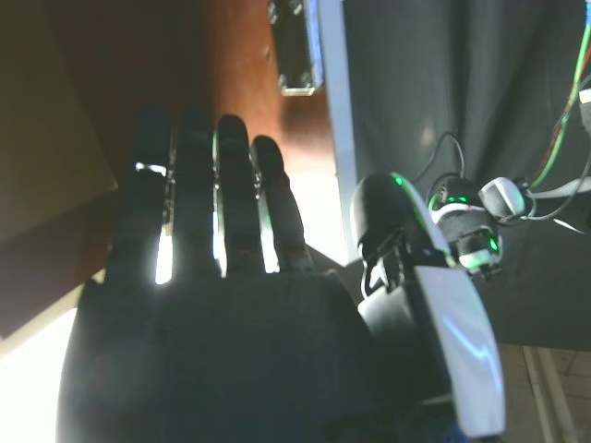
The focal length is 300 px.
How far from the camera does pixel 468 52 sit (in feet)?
2.062

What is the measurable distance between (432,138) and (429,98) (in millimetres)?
99

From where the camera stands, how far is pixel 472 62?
0.635 meters

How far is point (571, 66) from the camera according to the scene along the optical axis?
58.1 centimetres

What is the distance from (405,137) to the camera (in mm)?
763

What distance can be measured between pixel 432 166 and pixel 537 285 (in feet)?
1.542

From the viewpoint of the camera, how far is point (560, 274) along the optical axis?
2.565 feet

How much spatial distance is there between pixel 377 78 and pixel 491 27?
25.6 centimetres

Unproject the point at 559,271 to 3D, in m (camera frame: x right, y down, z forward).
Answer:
(0.728, 0.094, 0.780)

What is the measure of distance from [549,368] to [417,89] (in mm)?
2205

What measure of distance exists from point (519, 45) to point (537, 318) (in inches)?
29.92

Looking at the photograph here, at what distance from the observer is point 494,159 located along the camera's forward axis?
0.717 m

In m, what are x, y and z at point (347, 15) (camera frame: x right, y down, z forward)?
(0.119, -0.521, 0.666)

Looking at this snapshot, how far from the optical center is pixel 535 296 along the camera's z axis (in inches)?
32.91

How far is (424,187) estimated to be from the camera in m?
0.811

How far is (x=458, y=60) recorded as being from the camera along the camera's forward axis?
2.107 feet

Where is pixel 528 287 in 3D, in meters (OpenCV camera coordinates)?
(0.676, 0.144, 0.829)

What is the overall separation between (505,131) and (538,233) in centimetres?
29.3
